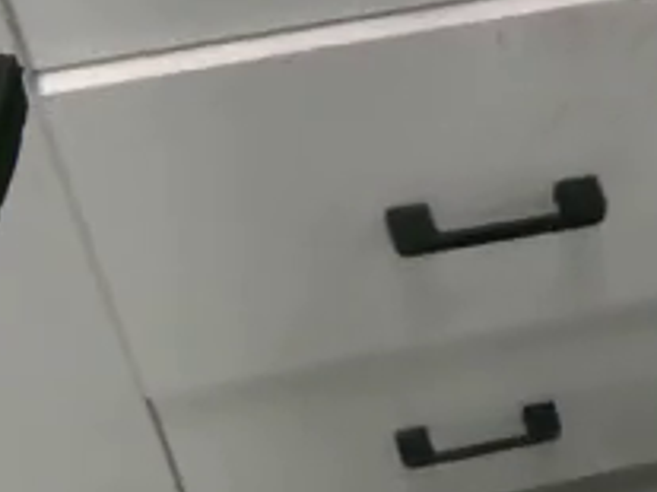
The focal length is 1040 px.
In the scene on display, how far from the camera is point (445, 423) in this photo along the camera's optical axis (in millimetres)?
637

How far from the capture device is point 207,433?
1.940ft

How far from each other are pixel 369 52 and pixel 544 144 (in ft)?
0.341

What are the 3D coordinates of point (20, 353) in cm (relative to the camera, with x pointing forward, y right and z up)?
(50.9, -14.8, -5.1)

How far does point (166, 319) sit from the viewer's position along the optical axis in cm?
50.6

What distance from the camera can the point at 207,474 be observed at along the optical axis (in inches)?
24.49

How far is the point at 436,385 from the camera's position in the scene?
0.605 metres

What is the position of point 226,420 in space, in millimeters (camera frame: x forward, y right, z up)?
(584, -56, -95)

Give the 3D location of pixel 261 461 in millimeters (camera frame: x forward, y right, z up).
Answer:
(623, -40, -125)

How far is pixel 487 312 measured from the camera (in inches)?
21.82

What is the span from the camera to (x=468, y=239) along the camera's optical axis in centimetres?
47.9

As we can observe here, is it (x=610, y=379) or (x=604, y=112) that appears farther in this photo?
(x=610, y=379)

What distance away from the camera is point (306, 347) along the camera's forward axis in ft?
1.785

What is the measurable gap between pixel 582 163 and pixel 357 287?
0.124 m

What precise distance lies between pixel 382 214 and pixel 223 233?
0.073 metres

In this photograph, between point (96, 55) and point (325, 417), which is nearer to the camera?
point (96, 55)

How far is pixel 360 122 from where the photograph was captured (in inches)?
17.27

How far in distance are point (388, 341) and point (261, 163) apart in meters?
0.150

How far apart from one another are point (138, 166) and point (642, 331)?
1.068 feet

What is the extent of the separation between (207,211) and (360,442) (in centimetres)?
22.8
